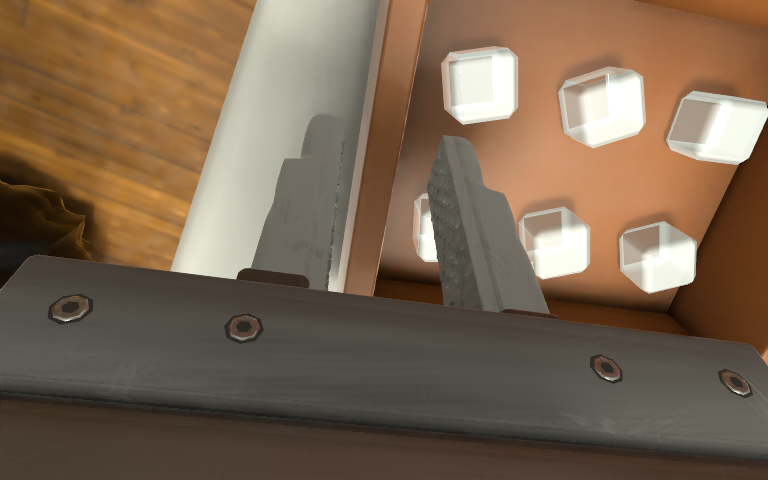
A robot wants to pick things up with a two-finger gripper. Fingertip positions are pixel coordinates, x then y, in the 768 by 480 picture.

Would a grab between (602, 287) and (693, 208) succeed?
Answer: Yes

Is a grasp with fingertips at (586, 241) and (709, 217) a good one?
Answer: No

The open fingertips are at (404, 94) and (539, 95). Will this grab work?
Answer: Yes

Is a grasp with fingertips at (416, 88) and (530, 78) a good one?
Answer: Yes

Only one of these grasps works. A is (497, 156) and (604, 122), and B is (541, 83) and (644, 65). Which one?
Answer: B

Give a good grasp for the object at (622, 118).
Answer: [[537, 121], [648, 86]]

